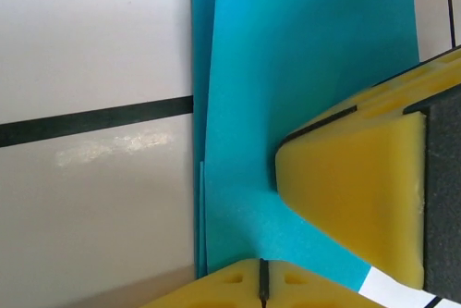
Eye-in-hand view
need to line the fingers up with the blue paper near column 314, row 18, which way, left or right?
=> right
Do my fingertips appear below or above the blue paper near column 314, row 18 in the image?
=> below
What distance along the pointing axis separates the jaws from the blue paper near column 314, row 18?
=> 0.045 meters
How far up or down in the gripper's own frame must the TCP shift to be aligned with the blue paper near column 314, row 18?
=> 0.058 meters up
